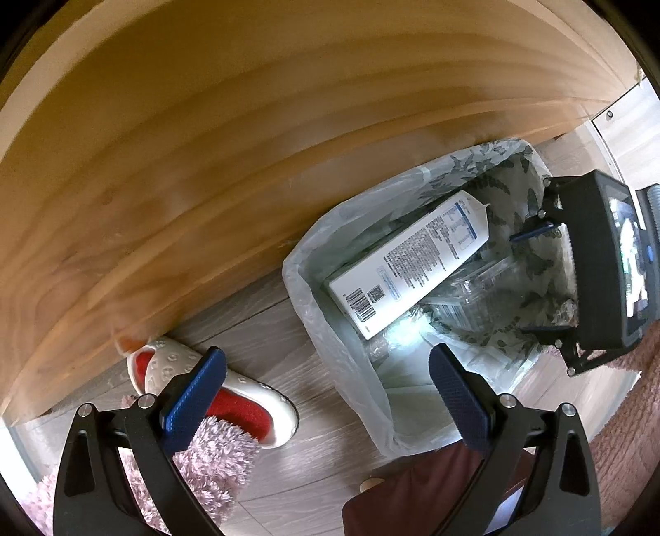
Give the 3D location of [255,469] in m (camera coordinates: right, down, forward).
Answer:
(-0.119, 0.324, 0.325)

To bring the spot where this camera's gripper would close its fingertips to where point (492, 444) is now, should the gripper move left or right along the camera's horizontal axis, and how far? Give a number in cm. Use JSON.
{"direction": "right", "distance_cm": 4.7}

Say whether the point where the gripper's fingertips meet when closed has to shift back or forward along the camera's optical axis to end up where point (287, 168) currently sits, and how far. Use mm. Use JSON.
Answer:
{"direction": "back", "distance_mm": 40}

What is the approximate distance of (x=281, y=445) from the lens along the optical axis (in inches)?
12.99

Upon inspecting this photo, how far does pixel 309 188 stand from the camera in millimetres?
119

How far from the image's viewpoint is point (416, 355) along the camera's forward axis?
30.0 cm

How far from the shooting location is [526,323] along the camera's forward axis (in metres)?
0.221

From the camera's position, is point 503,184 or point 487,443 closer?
point 487,443

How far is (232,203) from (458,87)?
111 millimetres

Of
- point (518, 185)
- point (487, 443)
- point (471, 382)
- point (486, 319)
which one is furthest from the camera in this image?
point (486, 319)

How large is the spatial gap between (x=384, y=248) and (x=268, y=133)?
0.206 meters

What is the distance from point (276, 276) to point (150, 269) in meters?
0.246

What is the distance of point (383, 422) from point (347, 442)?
0.760ft

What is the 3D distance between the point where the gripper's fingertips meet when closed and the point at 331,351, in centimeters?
2.7

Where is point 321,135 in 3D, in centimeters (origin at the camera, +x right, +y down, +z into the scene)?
(-0.1, -5.0, 7.9)

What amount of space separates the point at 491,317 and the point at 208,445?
0.363m

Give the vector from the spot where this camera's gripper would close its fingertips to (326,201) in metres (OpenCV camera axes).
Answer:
(0.001, -0.081, 0.018)

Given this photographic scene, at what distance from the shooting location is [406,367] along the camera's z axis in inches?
11.14

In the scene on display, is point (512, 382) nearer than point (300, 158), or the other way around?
point (300, 158)

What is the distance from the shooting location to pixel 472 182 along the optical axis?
283 millimetres

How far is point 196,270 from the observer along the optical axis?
14.3 centimetres

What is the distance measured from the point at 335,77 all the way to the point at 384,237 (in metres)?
0.223

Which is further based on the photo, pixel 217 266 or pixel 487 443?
pixel 217 266

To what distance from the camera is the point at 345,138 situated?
0.088m

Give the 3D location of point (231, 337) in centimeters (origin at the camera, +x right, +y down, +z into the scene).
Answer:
(-13.7, 8.7, 34.1)

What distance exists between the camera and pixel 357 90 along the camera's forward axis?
2.45 inches

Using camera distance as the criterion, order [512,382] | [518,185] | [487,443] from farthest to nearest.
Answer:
[518,185] → [512,382] → [487,443]
